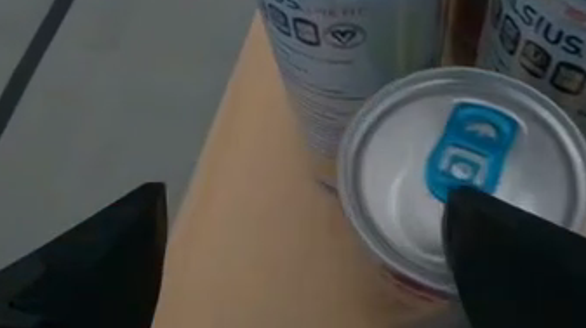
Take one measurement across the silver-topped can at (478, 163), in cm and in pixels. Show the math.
Physical size ~ 5.1 cm
Opposite edges: (379, 264), (544, 97)
Size in pixels = sqrt((544 - 379)**2 + (264 - 97)**2) = 235 px
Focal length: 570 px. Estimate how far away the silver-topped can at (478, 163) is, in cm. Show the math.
Depth = focal length * physical size / size in pixels = 570 * 5.1 / 235 = 12.4 cm
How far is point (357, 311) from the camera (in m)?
0.233
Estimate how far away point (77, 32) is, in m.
1.713
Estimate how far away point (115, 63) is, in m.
1.618
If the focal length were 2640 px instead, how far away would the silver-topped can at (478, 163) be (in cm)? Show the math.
Depth = focal length * physical size / size in pixels = 2640 * 5.1 / 235 = 57.3 cm
